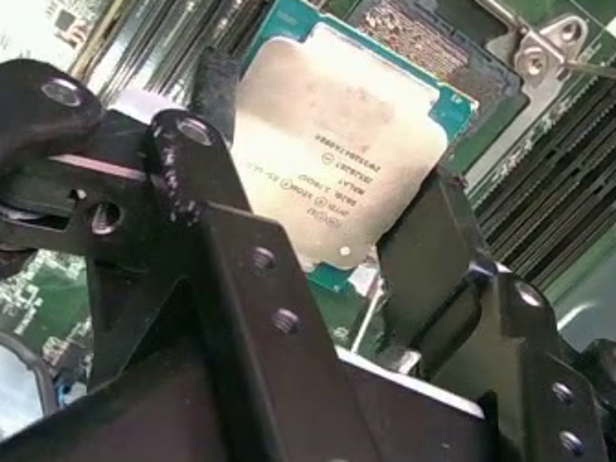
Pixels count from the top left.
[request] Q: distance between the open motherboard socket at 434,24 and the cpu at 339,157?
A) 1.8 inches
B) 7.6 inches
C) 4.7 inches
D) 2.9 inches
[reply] D
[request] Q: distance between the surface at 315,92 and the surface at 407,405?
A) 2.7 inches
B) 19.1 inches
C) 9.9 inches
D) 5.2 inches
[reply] A
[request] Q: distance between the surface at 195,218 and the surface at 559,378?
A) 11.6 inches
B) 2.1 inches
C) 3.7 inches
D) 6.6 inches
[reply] B
